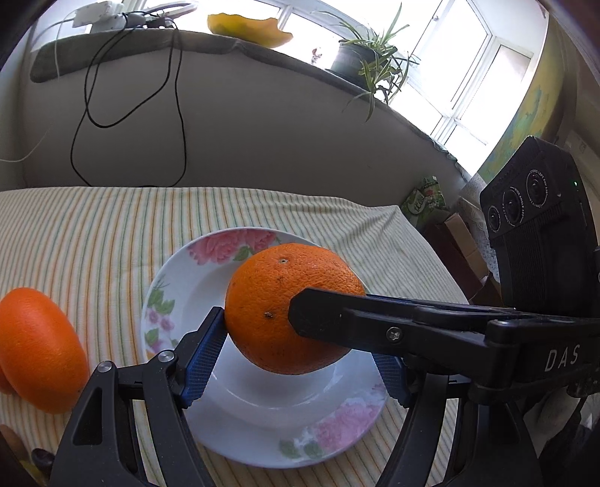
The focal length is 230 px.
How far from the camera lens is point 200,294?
0.491ft

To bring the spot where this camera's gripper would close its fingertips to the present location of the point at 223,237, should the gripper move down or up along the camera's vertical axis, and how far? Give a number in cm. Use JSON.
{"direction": "up", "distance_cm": 4.4}

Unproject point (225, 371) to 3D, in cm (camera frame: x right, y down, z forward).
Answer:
(-4.5, 7.9, 13.0)

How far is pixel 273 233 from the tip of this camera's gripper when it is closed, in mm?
84

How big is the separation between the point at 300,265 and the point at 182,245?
0.433 feet

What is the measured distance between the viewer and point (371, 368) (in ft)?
0.49

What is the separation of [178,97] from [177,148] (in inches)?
4.19

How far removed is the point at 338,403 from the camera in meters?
0.13

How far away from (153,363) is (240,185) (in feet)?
1.61

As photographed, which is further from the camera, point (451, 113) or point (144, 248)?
point (451, 113)

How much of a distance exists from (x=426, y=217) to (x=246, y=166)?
2.052 ft

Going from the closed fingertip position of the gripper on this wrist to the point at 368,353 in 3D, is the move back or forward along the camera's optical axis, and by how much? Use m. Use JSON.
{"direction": "forward", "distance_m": 0.028}

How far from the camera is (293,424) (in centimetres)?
10.9

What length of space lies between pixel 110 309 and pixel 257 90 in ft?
1.36

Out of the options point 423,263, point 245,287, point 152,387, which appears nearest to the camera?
point 152,387

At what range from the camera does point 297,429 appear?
105mm

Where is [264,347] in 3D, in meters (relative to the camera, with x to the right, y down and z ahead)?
(-0.013, 0.041, 0.089)

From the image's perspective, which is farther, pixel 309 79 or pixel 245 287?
pixel 309 79

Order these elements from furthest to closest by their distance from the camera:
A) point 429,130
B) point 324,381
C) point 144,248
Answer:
point 429,130 → point 144,248 → point 324,381

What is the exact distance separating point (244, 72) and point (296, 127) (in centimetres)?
16.7

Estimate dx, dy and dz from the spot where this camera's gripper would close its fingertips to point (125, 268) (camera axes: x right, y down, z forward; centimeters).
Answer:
(-13.7, -2.0, 1.8)

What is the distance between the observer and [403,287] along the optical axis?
0.897 feet

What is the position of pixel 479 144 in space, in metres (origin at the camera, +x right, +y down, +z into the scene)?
(1.526, -0.869, 1.311)

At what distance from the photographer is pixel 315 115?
433mm

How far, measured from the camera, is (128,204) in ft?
0.61

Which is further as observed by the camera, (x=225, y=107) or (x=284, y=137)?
(x=284, y=137)

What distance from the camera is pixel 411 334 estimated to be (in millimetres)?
56
